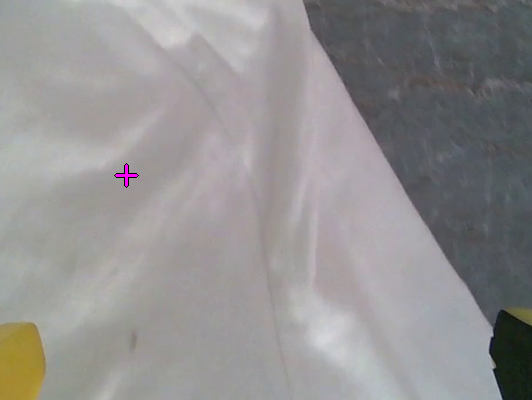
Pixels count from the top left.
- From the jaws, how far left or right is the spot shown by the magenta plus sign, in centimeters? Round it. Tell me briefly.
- 5 centimetres left or so.
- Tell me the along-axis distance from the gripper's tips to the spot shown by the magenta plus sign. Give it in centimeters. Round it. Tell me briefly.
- About 8 centimetres, forward only.
